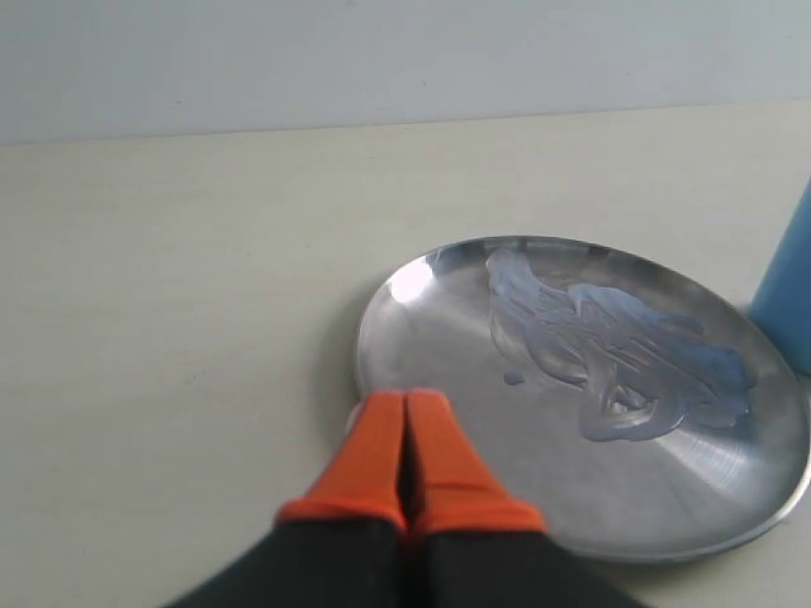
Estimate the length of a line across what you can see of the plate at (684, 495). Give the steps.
True span ≈ 25.4 cm
Edge pixels: (420, 256), (777, 522)
Span in the image = √((777 - 420)² + (522 - 256)²) = 445 px
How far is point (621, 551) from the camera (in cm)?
27.6
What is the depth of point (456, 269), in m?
0.445
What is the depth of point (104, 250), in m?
0.460
